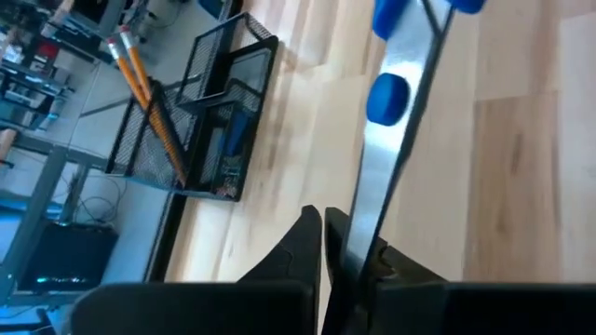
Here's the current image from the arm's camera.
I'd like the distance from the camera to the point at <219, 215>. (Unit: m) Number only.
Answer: 0.337
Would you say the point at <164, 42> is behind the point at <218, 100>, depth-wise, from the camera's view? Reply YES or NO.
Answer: YES.
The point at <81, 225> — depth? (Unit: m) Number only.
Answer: 2.465
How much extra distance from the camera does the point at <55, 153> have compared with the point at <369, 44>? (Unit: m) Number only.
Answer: 2.086
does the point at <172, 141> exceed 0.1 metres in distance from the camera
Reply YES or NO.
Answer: YES.
